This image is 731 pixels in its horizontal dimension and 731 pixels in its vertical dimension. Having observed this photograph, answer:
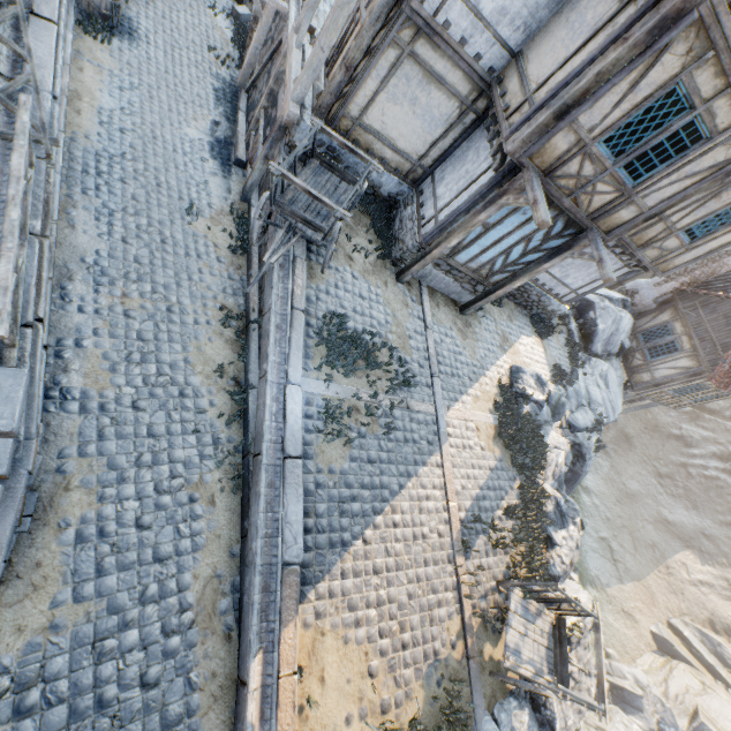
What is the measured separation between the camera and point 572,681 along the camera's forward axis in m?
8.39

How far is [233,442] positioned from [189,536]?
5.82 ft

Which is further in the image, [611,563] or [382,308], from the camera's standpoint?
[611,563]

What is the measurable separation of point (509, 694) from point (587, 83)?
456 inches

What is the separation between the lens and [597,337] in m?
16.1

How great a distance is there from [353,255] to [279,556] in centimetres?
700

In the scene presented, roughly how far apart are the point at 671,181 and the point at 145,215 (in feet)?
38.3

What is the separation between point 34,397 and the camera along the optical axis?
4.79 metres

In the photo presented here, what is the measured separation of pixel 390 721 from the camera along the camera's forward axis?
5973 mm

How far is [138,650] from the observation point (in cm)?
501

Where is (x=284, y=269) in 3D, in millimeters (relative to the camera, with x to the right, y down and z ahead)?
(-1761, -2085, 7974)

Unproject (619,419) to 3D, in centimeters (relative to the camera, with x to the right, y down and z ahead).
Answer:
(2473, 520, 3586)

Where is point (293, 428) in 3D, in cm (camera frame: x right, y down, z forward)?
(-131, 114, 670)

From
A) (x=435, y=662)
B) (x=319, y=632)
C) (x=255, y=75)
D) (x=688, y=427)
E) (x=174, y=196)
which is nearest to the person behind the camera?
(x=319, y=632)

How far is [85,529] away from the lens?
5.34 m

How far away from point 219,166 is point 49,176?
6.33 metres

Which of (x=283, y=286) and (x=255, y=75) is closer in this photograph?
(x=283, y=286)

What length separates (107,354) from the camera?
672cm

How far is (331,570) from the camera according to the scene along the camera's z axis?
633cm

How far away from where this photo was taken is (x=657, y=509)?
109ft

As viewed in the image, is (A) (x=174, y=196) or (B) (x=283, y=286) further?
(A) (x=174, y=196)

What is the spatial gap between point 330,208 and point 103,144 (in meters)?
6.53

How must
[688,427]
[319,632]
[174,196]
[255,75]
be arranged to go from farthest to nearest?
[688,427] → [255,75] → [174,196] → [319,632]
